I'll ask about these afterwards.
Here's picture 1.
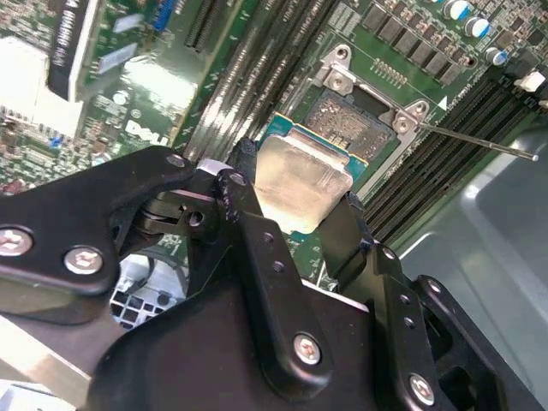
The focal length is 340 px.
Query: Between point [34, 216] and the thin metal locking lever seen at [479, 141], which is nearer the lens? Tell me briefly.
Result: Looks like point [34, 216].
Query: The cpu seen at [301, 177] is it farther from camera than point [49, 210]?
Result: yes
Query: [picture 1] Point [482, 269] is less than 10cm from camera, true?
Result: no
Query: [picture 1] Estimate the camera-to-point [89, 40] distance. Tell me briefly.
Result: 11.0cm from the camera.
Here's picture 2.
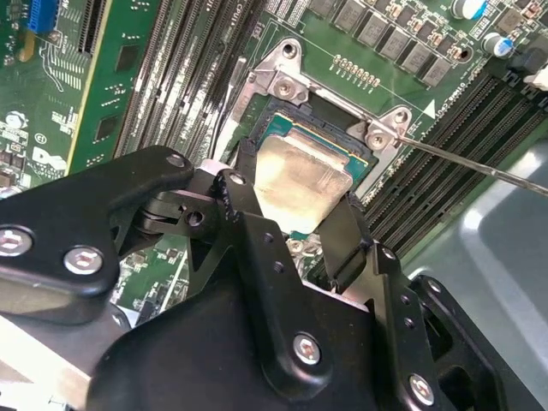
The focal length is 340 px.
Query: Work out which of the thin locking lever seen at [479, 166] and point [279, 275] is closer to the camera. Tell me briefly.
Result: point [279, 275]
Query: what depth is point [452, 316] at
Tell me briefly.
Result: Depth: 10.1cm.
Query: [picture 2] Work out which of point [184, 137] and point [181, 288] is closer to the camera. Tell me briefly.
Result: Point [184, 137] is the nearer one.
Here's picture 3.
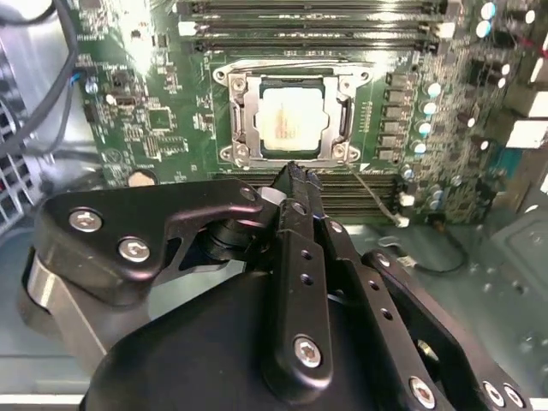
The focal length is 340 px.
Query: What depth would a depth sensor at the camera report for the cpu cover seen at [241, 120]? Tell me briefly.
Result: I'd estimate 23.1cm.
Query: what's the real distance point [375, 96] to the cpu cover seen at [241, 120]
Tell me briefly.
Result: Roughly 9.1cm.
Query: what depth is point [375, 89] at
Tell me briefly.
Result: It's roughly 22.5cm from the lens.
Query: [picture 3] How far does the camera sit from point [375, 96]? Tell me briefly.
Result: 22.7cm or so.
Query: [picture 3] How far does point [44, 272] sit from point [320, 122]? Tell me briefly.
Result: Around 19.3cm, point to point.
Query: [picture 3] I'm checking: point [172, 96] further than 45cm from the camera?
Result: no
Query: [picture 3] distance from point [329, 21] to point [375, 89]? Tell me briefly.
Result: approx 5.3cm
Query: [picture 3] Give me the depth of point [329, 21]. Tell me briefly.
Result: Maybe 20.2cm.
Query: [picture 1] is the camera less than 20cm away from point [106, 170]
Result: yes
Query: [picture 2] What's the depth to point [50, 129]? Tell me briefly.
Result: Its depth is about 15.3cm.
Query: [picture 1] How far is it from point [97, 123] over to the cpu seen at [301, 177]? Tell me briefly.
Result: Approximately 13.3cm.
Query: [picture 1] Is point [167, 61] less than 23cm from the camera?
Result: yes
